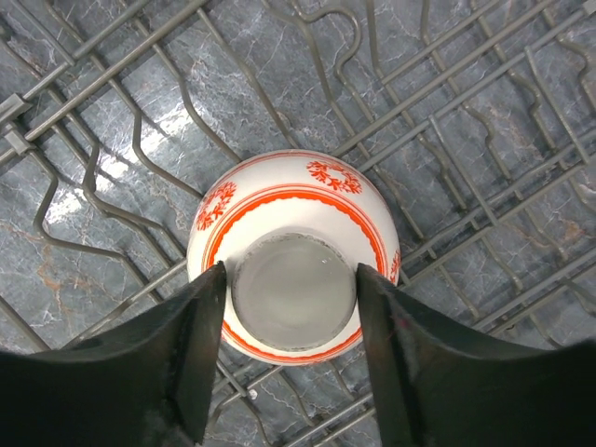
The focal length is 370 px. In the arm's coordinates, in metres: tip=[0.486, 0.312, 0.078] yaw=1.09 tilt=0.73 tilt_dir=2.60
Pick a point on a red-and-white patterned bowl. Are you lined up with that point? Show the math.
Red-and-white patterned bowl: at (291, 219)
Where the gripper would land if lowered straight down: (291, 275)
Offset right in the image ≈ 0.000 m
Offset up in the image ≈ 0.022 m
Image right, in the arm's axes = (cos(yaw), sin(yaw)) = (cos(1.09), sin(1.09)) = (0.462, 0.887)
Image up, in the arm's axes = (-sin(yaw), cos(yaw)) = (-0.887, 0.462)
Move = offset right * image right + offset up * image up = 0.000 * (0.462, 0.887) + 0.022 * (-0.887, 0.462) = (-0.020, 0.010) m
Target = tip + move = (0.486, 0.312) + (-0.020, 0.010) = (0.466, 0.322) m
Length of the move = sqrt((-0.020)^2 + 0.010^2) = 0.022 m
Lined up (within 0.02 m)? 0.022 >= 0.02, so no
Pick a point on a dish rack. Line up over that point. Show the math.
Dish rack: at (460, 102)
Where the gripper would land if lowered straight down: (291, 275)
Offset right in the image ≈ 0.094 m
Offset up in the image ≈ 0.079 m
Image right, in the arm's axes = (cos(yaw), sin(yaw)) = (cos(1.09), sin(1.09)) = (0.462, 0.887)
Image up, in the arm's axes = (-sin(yaw), cos(yaw)) = (-0.887, 0.462)
Move = offset right * image right + offset up * image up = 0.094 * (0.462, 0.887) + 0.079 * (-0.887, 0.462) = (-0.027, 0.120) m
Target = tip + move = (0.486, 0.312) + (-0.027, 0.120) = (0.459, 0.432) m
Length of the move = sqrt((-0.027)^2 + 0.120^2) = 0.123 m
Lined up before the move (within 0.02 m)? 0.123 >= 0.02, so no
